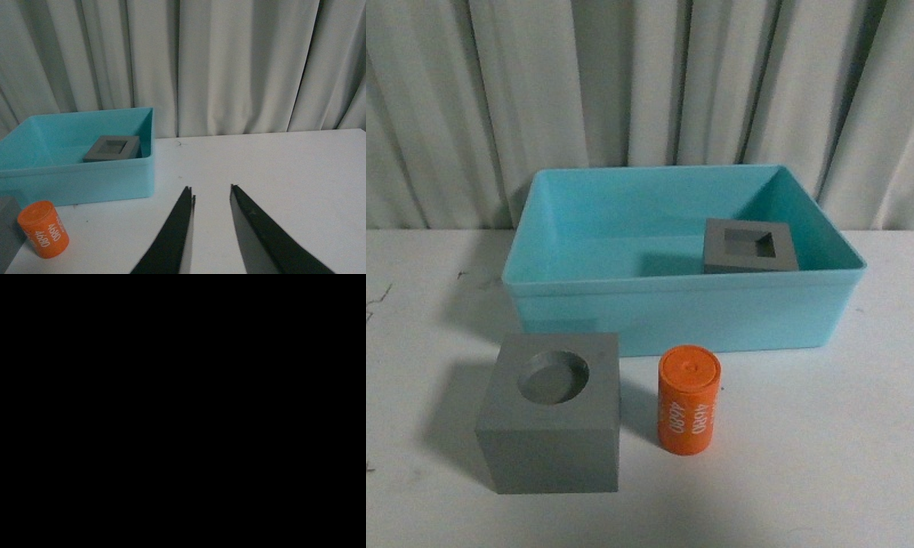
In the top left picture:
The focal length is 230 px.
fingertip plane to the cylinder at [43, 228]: 0.135 m
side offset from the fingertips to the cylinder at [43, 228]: left by 0.205 m
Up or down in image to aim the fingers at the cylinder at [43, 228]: down
